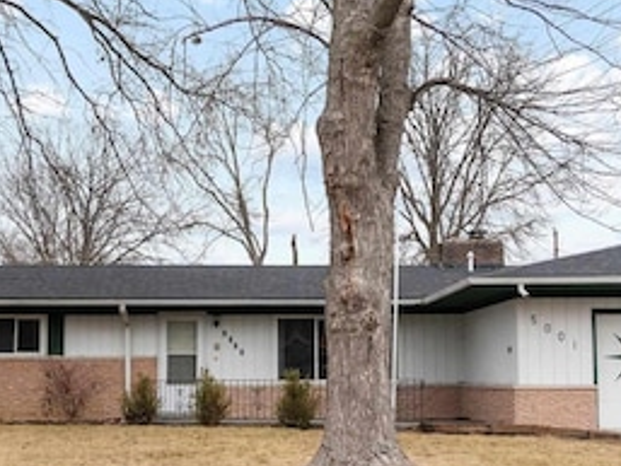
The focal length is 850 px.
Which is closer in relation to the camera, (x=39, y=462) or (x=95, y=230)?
(x=39, y=462)

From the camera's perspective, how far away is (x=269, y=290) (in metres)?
15.9

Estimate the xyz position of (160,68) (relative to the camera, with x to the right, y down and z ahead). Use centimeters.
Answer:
(-183, -197, 1056)

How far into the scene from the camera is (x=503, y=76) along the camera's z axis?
8345mm

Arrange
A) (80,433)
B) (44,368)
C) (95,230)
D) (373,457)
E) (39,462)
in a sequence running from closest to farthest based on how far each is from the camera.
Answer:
1. (373,457)
2. (39,462)
3. (80,433)
4. (44,368)
5. (95,230)

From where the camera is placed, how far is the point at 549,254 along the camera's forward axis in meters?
27.7

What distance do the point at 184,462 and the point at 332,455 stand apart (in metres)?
1.93

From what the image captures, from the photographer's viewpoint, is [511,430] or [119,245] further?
[119,245]

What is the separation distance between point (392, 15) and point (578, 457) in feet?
16.4

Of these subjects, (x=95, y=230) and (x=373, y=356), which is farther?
(x=95, y=230)

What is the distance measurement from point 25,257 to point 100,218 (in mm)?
4336

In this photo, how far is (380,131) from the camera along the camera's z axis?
24.7ft

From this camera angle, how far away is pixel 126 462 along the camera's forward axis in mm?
7908

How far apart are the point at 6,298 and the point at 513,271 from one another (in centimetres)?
865

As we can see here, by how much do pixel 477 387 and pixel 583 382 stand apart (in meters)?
2.36

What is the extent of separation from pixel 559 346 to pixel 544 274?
4.60ft

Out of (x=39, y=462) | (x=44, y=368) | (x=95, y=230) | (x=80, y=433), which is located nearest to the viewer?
(x=39, y=462)

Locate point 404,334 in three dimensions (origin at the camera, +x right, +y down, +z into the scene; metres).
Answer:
(1.80, 1.97, 16.27)

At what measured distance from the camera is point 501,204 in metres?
27.2

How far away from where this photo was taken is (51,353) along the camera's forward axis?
1535 cm

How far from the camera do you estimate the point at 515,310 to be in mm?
13436

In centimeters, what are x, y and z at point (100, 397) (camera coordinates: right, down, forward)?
(-384, 301, 1515)

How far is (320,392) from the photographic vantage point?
15.1 metres
